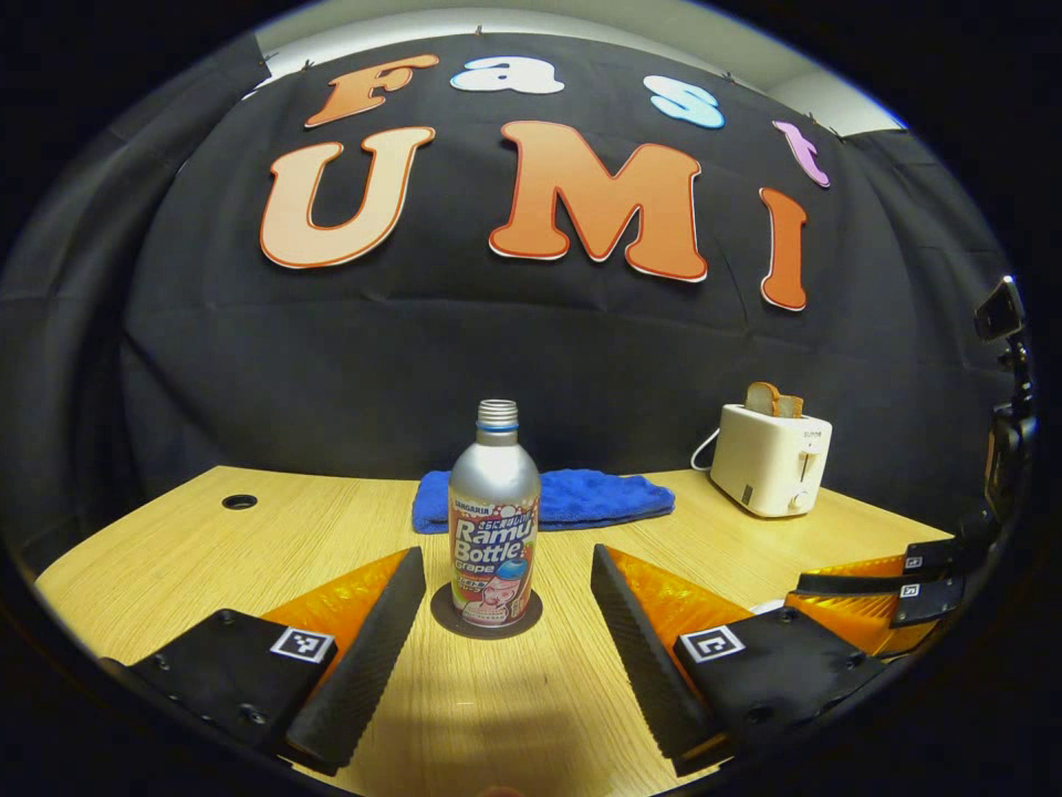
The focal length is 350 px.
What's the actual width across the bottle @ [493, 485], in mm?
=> It's about 55 mm across.
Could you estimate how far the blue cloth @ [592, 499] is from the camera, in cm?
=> Its depth is about 42.8 cm.
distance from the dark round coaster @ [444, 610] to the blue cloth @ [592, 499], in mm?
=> Close to 257 mm.
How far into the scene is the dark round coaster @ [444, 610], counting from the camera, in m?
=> Roughly 0.235 m.
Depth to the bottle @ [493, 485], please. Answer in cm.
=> 19.8 cm or so.
